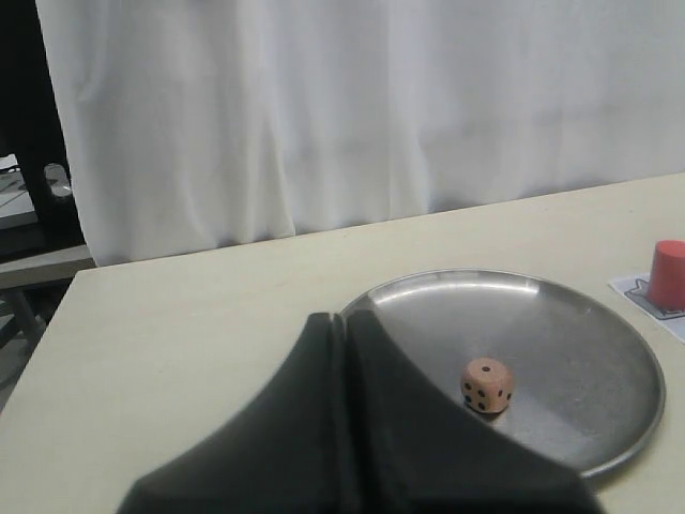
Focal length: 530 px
Along the camera's viewing axis, the die near 487,387 is 36.3 cm out.
In the comparison between the spot at pixel 55,54 and the plate near 578,354, the closer to the camera is the plate near 578,354.
The distance between the camera and the spot at pixel 385,343 comes out to 9.8 cm.
Out of the spot at pixel 269,226 and the spot at pixel 617,460, closest to the camera is the spot at pixel 617,460.
The image puts the spot at pixel 360,213 at a depth of 71.4 cm.
The real-world distance between the die near 487,387 and the spot at pixel 269,226 is approximately 39.7 cm.
